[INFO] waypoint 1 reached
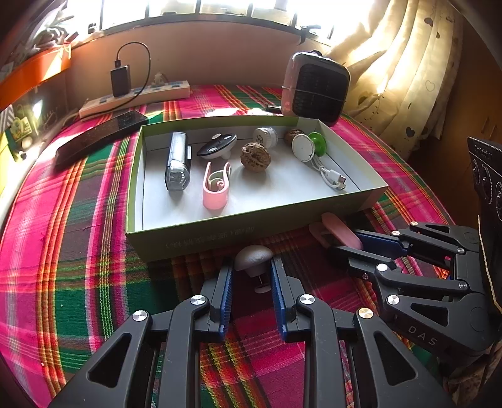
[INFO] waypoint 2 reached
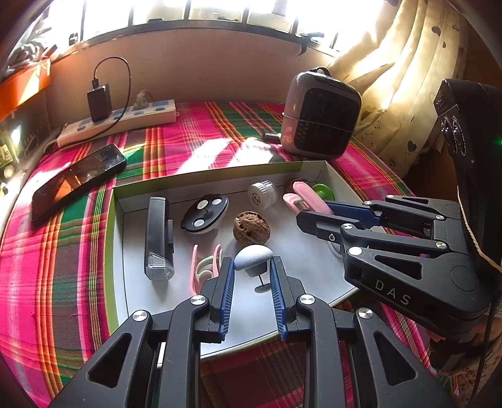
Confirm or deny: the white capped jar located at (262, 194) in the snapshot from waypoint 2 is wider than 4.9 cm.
No

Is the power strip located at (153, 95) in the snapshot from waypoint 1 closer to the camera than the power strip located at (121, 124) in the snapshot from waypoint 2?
No

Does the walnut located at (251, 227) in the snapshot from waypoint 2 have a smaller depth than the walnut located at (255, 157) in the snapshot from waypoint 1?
Yes

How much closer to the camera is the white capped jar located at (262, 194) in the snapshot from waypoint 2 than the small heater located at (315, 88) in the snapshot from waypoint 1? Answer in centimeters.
7.9 cm

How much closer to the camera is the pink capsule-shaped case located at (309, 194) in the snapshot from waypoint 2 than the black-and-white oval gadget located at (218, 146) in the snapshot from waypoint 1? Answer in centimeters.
3.5 cm

